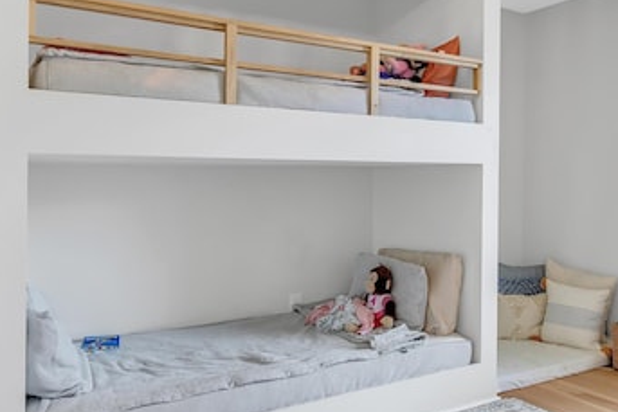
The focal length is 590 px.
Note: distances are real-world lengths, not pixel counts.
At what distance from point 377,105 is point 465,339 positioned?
141cm

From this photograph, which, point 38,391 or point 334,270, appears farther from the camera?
point 334,270

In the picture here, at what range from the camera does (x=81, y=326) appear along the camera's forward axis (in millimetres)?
3431

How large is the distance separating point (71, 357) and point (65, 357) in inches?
1.3

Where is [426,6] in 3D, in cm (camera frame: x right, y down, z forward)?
(75, -128, 365)

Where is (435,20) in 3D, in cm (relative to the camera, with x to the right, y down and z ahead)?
(79, -116, 356)

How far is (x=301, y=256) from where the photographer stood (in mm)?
4065

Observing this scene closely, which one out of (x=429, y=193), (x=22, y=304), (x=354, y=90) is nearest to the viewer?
(x=22, y=304)

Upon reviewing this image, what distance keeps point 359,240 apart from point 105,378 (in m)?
2.03

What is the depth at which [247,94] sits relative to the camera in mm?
2628

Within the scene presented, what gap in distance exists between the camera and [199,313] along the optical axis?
372cm

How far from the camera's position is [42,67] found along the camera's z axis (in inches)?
91.6

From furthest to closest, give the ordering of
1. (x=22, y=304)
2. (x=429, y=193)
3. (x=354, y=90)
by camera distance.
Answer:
(x=429, y=193)
(x=354, y=90)
(x=22, y=304)

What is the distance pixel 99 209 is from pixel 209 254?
676mm

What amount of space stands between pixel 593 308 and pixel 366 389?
6.33 feet

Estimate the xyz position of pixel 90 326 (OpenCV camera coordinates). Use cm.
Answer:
(-115, 64, 345)

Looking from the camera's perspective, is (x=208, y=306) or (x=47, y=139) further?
(x=208, y=306)

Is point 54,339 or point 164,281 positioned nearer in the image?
point 54,339

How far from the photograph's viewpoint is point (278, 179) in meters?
3.96

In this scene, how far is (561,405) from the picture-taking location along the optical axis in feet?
10.4

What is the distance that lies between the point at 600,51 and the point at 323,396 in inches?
121

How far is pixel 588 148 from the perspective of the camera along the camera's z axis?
13.5ft

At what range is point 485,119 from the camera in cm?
319
